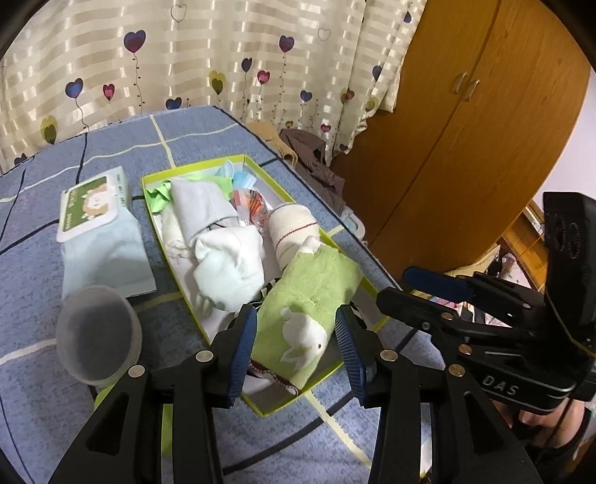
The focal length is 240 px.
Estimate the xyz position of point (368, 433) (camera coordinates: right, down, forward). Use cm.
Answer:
(6.4, 16.7, 14.8)

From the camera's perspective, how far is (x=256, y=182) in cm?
30.9

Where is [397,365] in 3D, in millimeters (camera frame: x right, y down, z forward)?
(35, 43, 69)

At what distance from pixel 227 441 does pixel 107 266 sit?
0.163 m

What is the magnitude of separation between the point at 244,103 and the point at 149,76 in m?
0.314

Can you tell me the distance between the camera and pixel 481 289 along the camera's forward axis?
0.136 m

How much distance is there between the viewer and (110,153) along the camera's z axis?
29.5cm

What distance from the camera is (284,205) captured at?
23.8 centimetres

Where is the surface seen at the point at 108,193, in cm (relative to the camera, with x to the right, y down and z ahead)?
(-17.1, -4.6, 15.8)

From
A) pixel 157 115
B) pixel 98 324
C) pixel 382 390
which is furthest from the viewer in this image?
pixel 157 115

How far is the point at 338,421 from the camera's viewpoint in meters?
0.153

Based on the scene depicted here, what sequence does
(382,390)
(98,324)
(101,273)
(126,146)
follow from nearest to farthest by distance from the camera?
(382,390)
(98,324)
(101,273)
(126,146)

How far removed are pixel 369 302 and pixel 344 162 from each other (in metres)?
0.943

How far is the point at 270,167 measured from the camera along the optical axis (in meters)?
0.352

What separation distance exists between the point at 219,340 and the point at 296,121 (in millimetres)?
917

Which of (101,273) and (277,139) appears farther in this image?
(277,139)

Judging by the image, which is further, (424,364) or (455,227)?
(455,227)

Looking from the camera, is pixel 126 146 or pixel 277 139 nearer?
pixel 126 146

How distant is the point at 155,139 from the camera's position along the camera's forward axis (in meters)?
0.353

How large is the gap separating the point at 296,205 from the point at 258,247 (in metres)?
0.069

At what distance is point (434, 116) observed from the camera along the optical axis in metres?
0.667

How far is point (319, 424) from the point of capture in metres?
0.148

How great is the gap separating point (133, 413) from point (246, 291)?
0.443 feet
